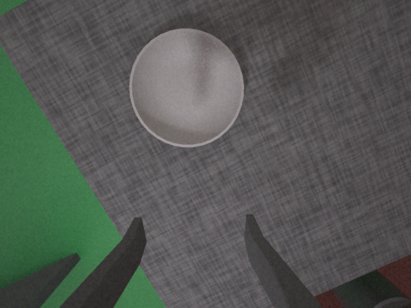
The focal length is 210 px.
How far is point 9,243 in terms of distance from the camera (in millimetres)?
1113

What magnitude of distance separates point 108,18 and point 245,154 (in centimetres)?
23.7

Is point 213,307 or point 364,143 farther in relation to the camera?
point 213,307

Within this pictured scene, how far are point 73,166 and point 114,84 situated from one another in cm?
97.6

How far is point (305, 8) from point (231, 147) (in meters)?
0.191

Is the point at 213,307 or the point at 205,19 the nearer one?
the point at 205,19

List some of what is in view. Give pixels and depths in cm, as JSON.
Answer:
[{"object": "bowl", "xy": [186, 87], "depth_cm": 25.9}]

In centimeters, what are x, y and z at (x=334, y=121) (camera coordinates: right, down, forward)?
(17.1, -4.2, 27.5)

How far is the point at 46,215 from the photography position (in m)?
1.091

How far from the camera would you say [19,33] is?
24.7 cm

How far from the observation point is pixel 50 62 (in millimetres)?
253

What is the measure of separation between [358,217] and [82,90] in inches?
16.32

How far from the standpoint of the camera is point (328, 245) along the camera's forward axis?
1.006ft

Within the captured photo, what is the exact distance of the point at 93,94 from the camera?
10.28 inches

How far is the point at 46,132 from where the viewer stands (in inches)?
40.08

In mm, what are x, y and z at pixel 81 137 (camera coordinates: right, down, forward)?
(-161, -21, 270)

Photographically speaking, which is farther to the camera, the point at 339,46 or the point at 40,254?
the point at 40,254

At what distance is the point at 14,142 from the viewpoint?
102.1 cm
